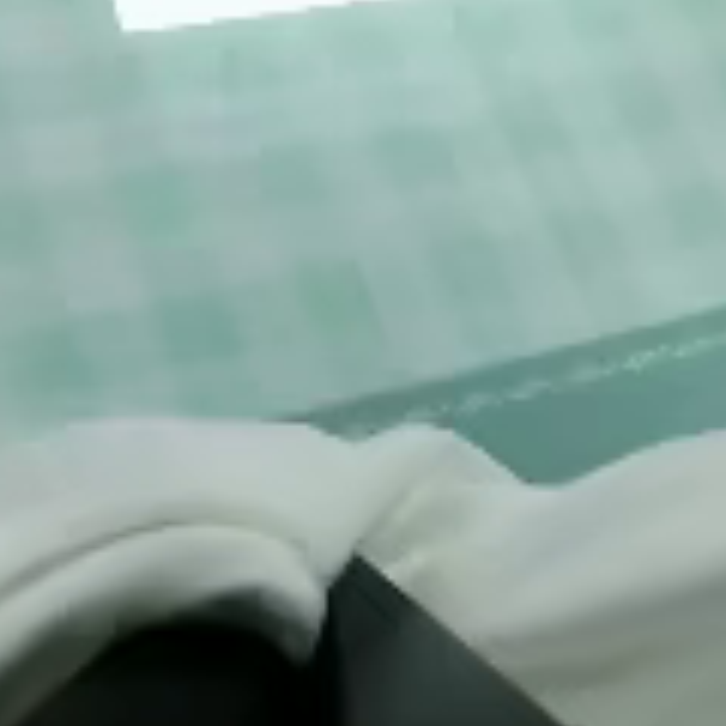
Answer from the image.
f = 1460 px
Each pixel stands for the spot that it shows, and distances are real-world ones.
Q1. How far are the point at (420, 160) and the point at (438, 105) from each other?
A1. about 3.8 cm

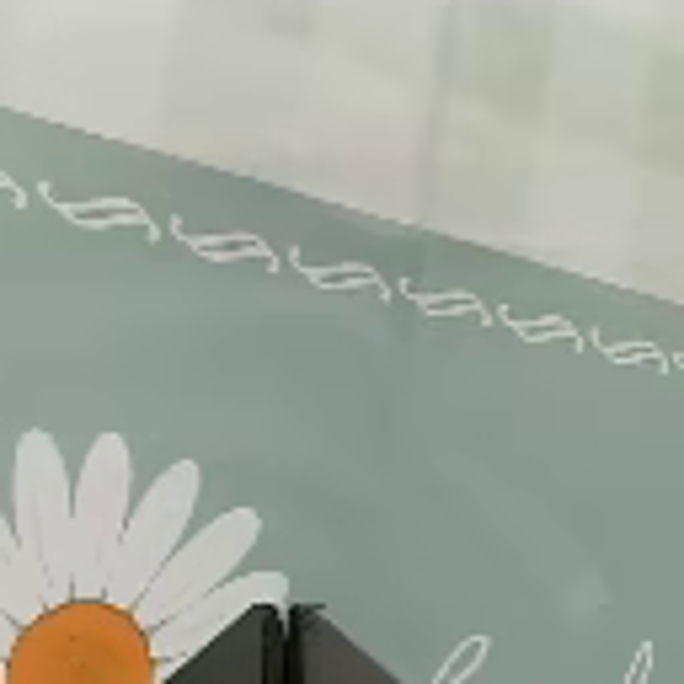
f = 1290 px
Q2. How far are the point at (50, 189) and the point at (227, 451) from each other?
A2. about 7.9 cm

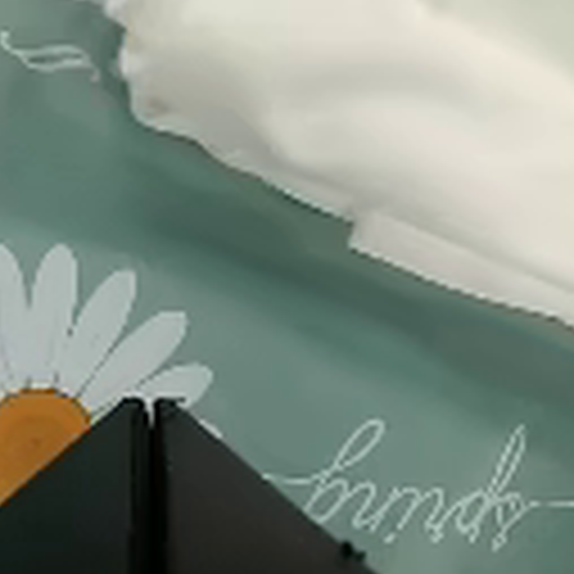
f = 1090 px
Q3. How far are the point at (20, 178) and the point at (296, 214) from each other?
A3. about 9.4 cm

